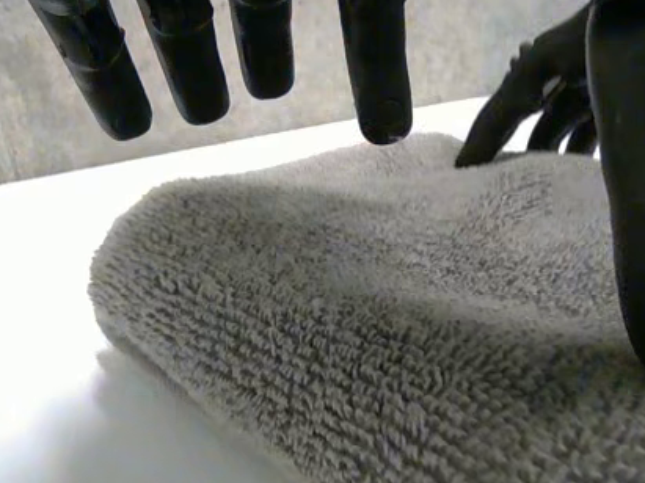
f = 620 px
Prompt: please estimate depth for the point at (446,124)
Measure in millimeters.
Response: It's about 730 mm away.

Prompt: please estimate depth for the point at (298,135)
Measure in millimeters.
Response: It's about 718 mm away.

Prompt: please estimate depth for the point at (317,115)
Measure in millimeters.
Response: It's about 767 mm away.

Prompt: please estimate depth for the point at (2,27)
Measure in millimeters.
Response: It's about 567 mm away.

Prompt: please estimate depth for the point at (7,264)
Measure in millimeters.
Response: It's about 408 mm away.

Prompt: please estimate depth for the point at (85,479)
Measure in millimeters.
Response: It's about 244 mm away.

